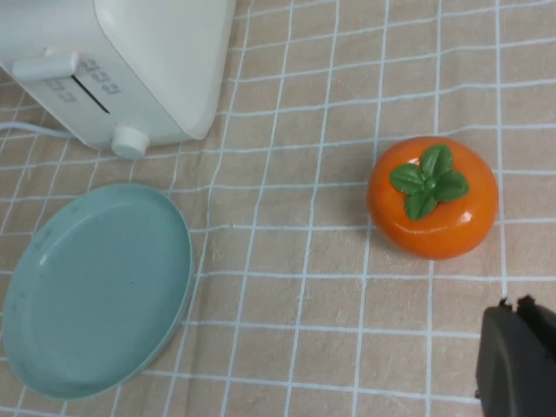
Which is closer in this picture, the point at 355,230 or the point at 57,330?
the point at 355,230

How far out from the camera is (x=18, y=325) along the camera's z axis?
0.479 m

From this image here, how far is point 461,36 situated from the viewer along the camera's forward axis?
0.452 meters

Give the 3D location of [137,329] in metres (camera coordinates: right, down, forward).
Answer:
(-0.114, 0.099, 0.436)

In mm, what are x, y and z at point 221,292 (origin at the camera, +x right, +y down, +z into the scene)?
(-46, 69, 433)

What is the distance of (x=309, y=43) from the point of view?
0.520m

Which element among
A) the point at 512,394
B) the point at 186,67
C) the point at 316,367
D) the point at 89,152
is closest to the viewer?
the point at 512,394

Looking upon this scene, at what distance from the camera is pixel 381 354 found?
0.361 meters

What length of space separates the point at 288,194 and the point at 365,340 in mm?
143

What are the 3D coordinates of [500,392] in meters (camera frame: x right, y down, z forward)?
(0.036, 0.030, 0.084)

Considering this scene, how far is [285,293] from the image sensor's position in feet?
1.349

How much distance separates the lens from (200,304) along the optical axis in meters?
0.435

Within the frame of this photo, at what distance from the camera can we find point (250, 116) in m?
0.510

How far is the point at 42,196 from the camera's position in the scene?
568 mm

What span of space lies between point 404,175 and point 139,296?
0.799 feet

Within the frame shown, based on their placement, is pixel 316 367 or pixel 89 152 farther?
pixel 89 152

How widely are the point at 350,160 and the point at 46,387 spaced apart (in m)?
0.311

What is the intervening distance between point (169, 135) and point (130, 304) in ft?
0.496

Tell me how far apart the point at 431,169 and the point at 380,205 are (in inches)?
1.60

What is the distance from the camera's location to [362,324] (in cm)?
37.6

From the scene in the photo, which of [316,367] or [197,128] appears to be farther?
[197,128]

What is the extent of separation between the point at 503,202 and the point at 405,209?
0.280ft

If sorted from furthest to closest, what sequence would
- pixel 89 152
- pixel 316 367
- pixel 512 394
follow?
pixel 89 152 > pixel 316 367 > pixel 512 394
